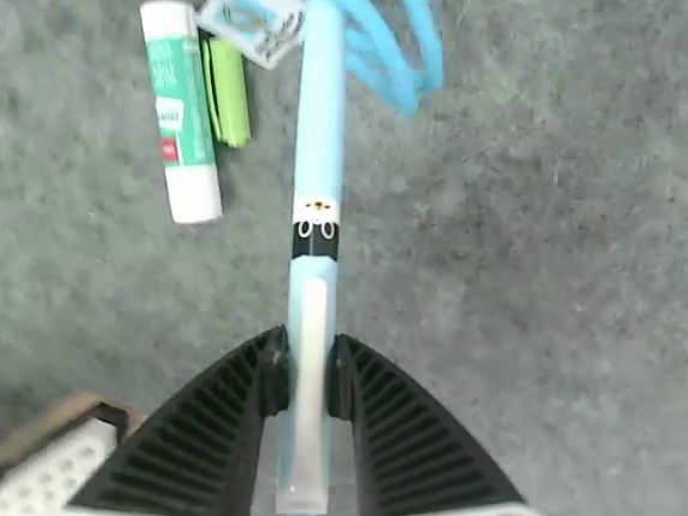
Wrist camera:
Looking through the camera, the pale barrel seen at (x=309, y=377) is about 13.3 cm away.
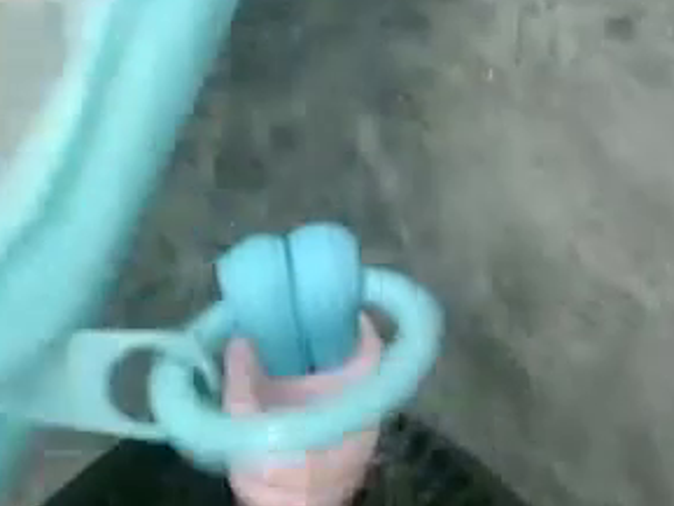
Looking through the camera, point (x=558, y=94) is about 17.3 cm away.
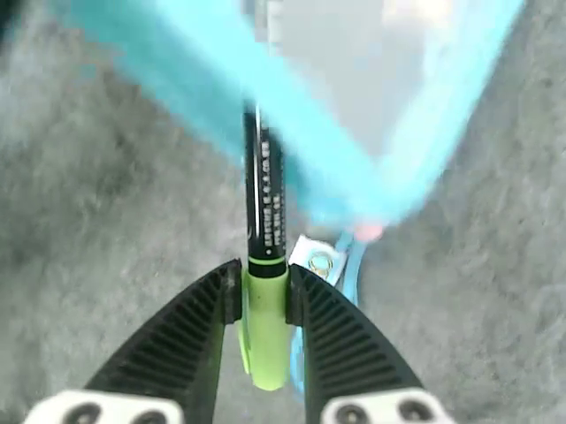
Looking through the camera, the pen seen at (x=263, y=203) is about 11.9 cm away.
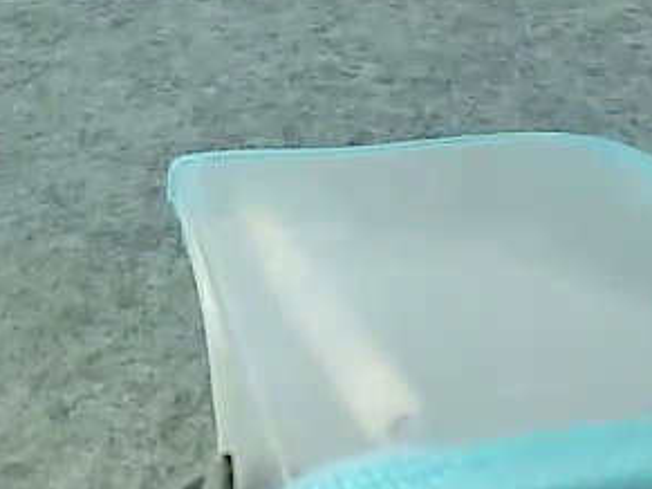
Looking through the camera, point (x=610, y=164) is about 26.0 cm away.
